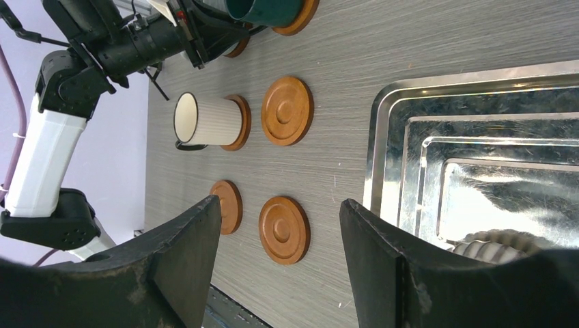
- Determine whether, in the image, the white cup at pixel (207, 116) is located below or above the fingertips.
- In the image, the white cup at pixel (207, 116) is above the fingertips.
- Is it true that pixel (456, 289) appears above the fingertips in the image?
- No.
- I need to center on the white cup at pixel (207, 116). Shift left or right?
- Left for the white cup at pixel (207, 116).
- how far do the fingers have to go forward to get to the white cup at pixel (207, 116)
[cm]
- About 29.8 centimeters, forward only.
